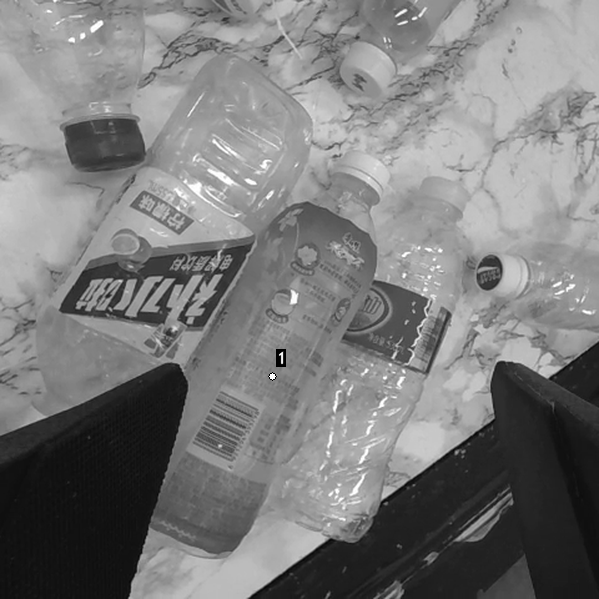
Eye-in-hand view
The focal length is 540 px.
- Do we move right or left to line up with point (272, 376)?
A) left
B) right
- A) left
